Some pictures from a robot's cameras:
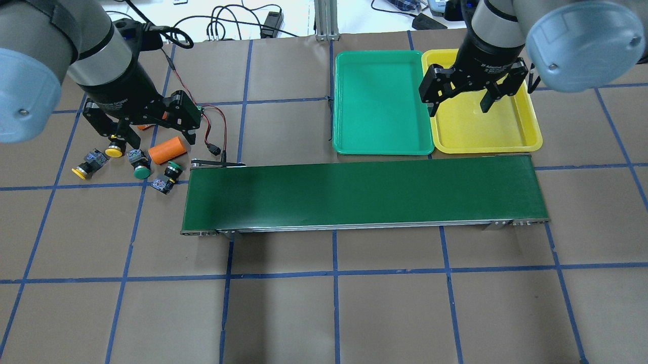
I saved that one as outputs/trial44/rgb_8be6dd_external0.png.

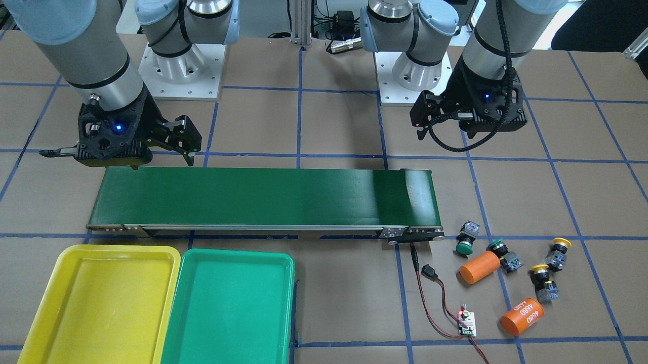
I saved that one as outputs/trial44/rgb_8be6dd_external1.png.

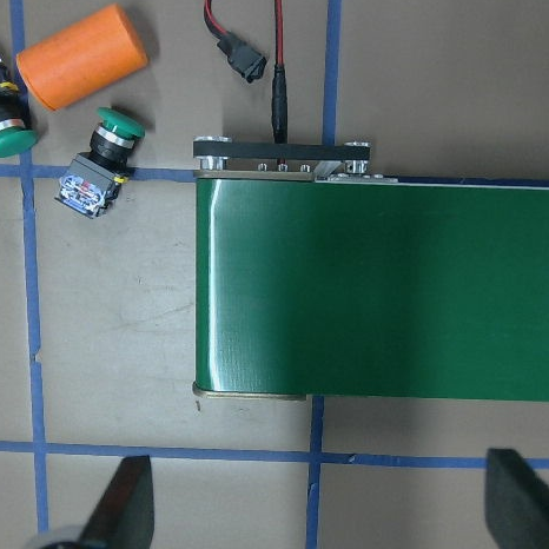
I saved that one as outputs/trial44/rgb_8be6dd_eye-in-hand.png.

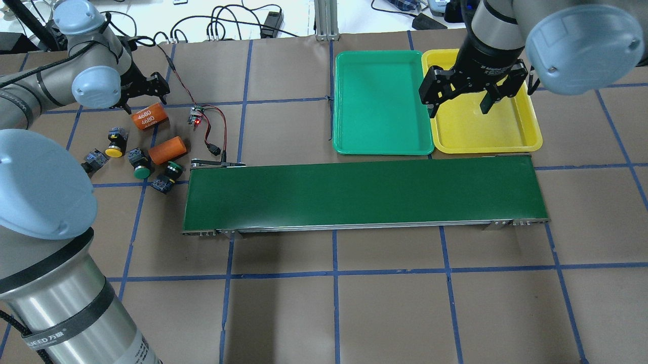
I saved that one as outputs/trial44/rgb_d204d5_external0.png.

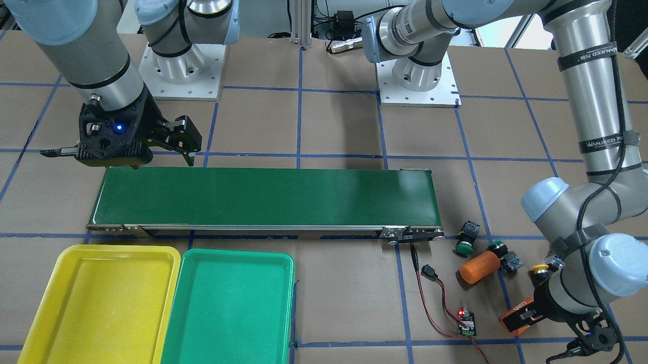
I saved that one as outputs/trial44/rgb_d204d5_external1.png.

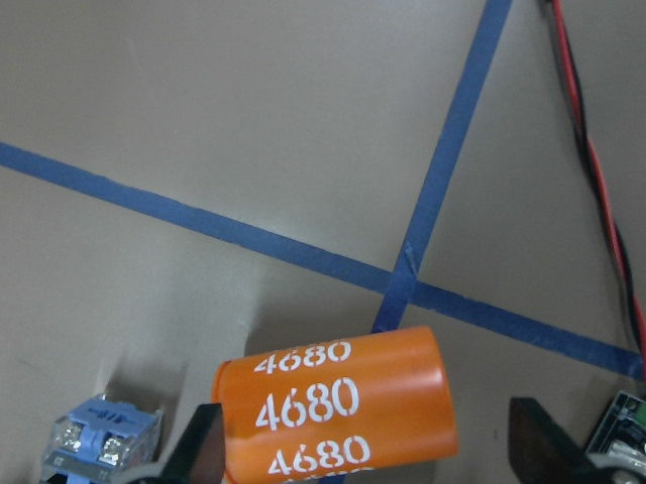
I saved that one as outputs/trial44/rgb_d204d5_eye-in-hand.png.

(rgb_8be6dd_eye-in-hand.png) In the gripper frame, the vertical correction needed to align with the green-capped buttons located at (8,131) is 5.1 in up.
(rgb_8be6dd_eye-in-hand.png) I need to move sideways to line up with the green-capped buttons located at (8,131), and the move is 8.2 in to the left.
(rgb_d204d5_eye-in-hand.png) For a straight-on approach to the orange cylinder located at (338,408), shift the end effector 0.3 in to the left and 0.2 in up.
